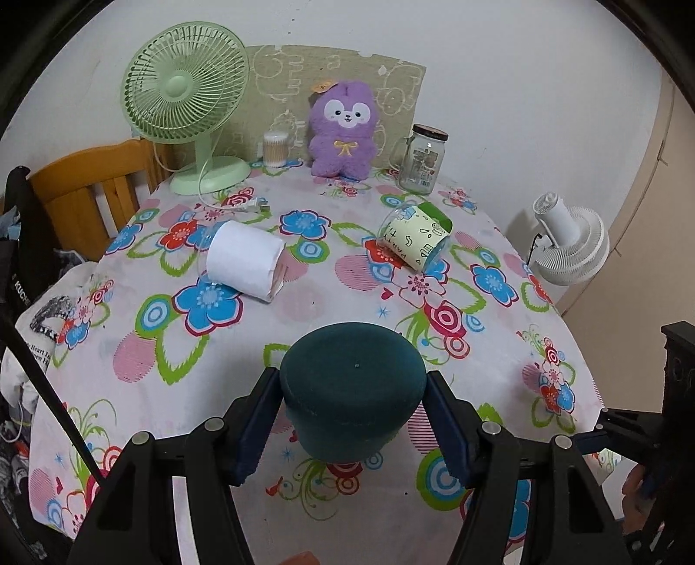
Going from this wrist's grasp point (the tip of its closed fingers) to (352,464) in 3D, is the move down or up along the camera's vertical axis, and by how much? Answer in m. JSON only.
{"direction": "down", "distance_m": 0.085}

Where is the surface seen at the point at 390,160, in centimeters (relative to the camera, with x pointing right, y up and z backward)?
(9.8, 34.8, -57.9)

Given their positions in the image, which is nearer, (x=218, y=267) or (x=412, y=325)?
(x=218, y=267)

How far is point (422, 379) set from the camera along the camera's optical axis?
104mm

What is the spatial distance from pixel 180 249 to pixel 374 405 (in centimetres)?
33.3

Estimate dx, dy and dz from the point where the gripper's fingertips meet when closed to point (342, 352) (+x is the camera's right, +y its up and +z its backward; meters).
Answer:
(-0.003, 0.015, 0.023)

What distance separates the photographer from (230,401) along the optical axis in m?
0.191

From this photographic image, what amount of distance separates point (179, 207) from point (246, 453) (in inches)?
17.69

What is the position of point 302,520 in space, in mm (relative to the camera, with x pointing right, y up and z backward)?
(-33, -152, -139)

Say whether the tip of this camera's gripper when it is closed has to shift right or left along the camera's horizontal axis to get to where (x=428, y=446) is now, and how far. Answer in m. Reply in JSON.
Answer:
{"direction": "right", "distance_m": 0.064}

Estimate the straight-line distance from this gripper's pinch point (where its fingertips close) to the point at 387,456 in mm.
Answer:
102

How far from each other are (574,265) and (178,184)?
98.0cm

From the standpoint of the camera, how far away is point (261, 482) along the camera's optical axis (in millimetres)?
153

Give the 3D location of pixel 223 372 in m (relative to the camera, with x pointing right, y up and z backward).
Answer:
(-0.109, -0.059, -0.207)

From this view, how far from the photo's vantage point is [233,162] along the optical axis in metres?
0.467

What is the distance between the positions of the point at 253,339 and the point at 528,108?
83.4 cm

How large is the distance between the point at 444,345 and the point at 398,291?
82mm

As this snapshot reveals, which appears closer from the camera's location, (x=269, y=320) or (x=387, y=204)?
(x=269, y=320)

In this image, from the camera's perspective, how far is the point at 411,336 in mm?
263

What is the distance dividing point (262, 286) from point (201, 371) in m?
0.095

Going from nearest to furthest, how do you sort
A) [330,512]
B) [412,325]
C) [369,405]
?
1. [369,405]
2. [330,512]
3. [412,325]

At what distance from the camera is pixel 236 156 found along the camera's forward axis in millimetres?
515

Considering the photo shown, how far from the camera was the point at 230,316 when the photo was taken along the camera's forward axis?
0.246 meters

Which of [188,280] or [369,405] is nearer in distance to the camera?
[369,405]

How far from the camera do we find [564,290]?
3.324 feet

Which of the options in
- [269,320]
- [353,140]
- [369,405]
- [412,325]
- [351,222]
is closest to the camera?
[369,405]

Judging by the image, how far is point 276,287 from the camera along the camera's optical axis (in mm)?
277
